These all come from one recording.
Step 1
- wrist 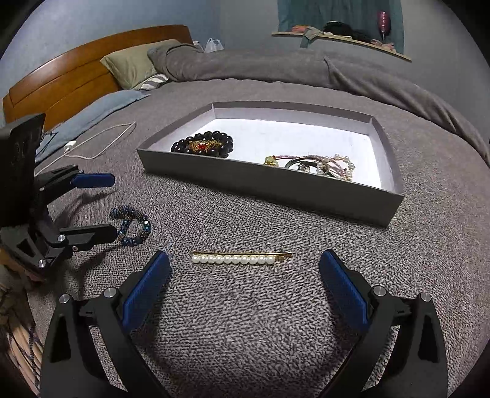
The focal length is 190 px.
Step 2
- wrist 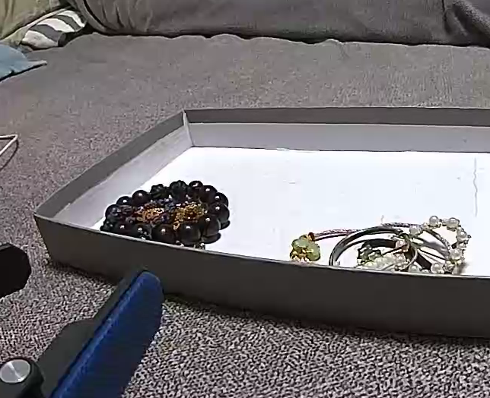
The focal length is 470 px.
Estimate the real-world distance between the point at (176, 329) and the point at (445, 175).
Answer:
0.209 metres
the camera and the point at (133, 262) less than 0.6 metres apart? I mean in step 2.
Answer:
yes
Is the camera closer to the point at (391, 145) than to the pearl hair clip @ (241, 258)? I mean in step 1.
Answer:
no
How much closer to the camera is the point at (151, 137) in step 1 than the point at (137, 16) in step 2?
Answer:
0.826 metres
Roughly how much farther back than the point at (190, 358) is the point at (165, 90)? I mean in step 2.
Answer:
0.427 metres
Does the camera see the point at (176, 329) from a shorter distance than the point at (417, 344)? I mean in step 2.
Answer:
no
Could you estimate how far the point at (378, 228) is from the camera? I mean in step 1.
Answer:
0.128 metres
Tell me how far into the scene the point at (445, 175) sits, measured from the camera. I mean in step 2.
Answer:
0.308 metres
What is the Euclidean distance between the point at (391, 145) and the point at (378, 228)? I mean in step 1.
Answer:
0.104 metres
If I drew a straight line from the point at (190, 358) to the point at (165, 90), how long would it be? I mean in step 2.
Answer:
0.488 metres
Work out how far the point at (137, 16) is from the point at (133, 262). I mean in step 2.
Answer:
0.960 metres
